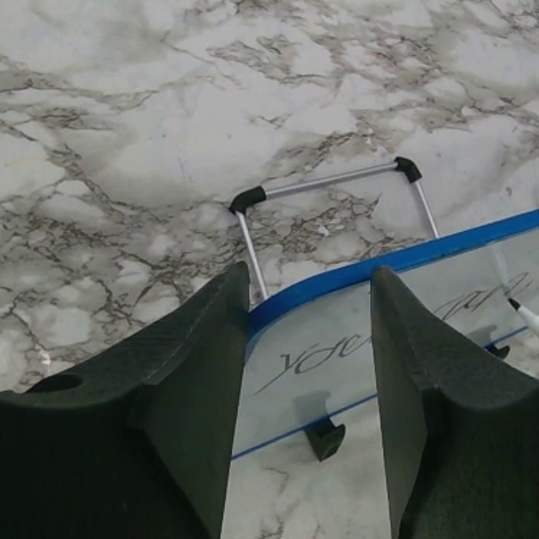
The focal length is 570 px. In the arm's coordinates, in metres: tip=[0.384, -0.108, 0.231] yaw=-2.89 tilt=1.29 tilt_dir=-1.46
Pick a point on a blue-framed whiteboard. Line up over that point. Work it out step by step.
Blue-framed whiteboard: at (309, 369)
Spot straight below the gripper: (307, 279)
Error right in the picture ≈ 0.030 m
Error up in the picture ≈ -0.015 m
Picture right, in the arm's axes = (cos(yaw), sin(yaw)) = (cos(-2.89), sin(-2.89)) = (-0.969, -0.249)
Picture up, in the arm's axes = (-sin(yaw), cos(yaw)) = (0.249, -0.969)
Move = error right × picture right + error up × picture up = 0.030 × (-0.969, -0.249) + (-0.015) × (0.249, -0.969) = (-0.033, 0.007) m
Target = tip + move = (0.384, -0.108) + (-0.033, 0.007) = (0.351, -0.101) m
Length of the move = √((-0.033)² + 0.007²) = 0.034 m
Lined up before moving (within 0.02 m)? 0.034 ≥ 0.02, so no
